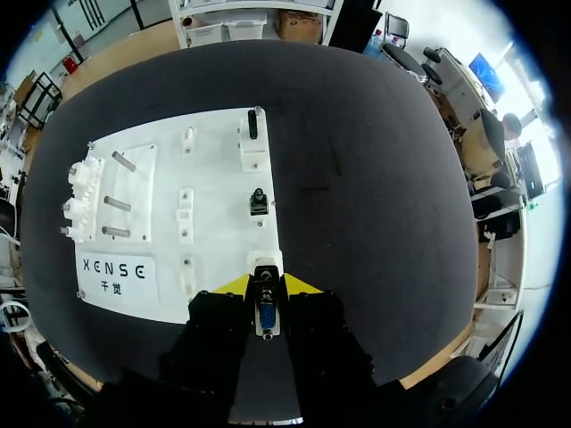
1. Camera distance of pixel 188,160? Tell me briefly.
It's roughly 196 mm from the lens.
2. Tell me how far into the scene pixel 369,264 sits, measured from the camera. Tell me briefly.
It's 200 mm away.
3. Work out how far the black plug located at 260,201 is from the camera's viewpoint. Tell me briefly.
Close to 171 mm.
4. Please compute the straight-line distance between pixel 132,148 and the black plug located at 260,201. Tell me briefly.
It comes to 195 mm.
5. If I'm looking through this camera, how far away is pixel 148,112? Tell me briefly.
213 mm or so.
